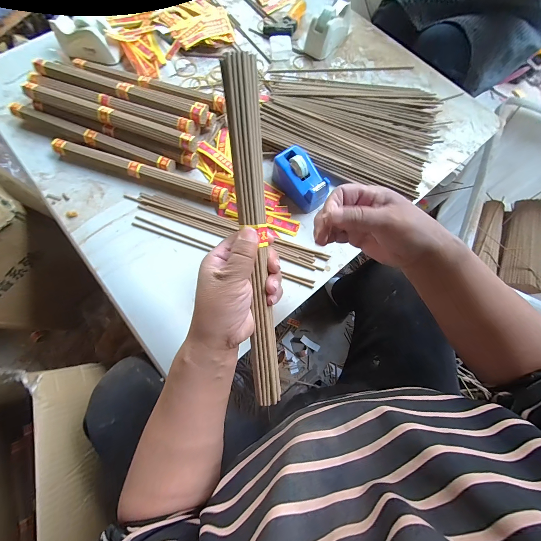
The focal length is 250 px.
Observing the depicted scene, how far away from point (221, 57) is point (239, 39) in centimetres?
6.6

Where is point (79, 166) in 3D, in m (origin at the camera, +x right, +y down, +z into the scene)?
(-0.340, -0.185, 0.436)

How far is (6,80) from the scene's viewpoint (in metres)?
0.492

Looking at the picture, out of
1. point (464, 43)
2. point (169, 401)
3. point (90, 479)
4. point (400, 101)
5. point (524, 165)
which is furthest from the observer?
point (524, 165)

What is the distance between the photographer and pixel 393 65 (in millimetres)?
542

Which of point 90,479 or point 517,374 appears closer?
point 517,374

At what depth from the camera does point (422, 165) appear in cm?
45.9

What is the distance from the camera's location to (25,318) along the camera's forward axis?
61.7 centimetres

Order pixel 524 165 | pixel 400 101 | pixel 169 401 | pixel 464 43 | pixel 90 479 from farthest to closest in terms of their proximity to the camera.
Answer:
pixel 524 165, pixel 464 43, pixel 400 101, pixel 90 479, pixel 169 401

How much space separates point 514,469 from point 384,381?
0.804 feet

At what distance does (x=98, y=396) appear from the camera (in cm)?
32.8

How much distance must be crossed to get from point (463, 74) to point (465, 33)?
7.8cm

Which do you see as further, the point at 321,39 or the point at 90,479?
the point at 321,39

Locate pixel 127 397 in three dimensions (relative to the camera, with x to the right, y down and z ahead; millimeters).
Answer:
(-187, 166, 325)

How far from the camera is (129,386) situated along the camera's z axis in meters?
0.332

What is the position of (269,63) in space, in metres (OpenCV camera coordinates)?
(-0.002, -0.445, 0.527)

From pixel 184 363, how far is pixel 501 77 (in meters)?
1.033

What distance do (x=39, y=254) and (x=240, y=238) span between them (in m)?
0.586

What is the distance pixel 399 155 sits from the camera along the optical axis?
0.462 metres

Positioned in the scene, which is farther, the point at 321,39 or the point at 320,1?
the point at 320,1

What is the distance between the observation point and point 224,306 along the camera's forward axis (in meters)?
0.203

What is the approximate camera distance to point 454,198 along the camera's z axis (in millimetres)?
756

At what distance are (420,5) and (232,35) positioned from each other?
1.414 ft
